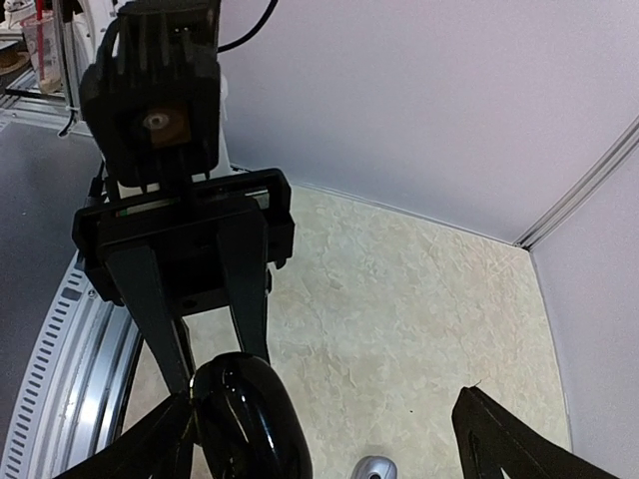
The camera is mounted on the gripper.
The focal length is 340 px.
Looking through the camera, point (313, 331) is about 43.6 cm away.
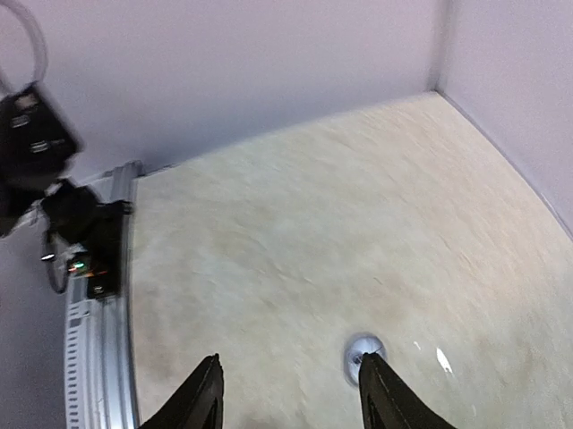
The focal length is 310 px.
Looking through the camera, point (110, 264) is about 43.5 cm away.
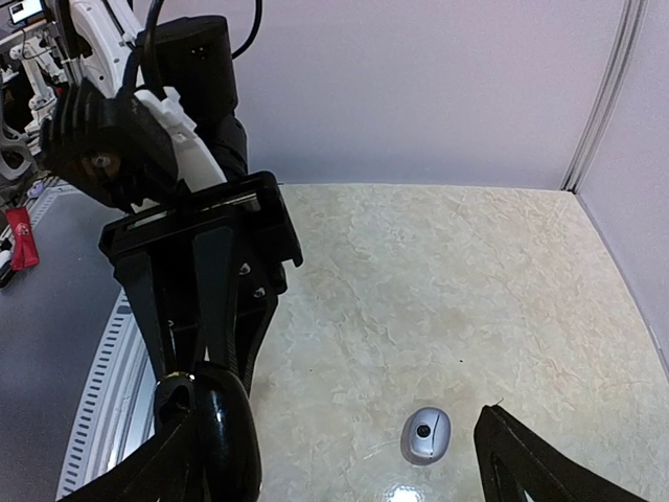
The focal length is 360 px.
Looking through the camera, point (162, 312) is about 13.9 cm away.
